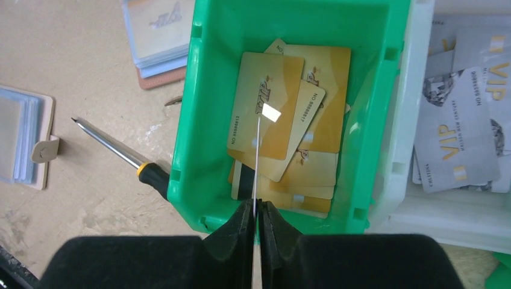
If the gripper moves 0.2 m in the direction it points, is it still short of the beige card at [270, 71], or not?
A. Yes B. No
-> B
Can you see if the beige card at [270, 71] is left of the fingertips?
A. Yes B. No
-> B
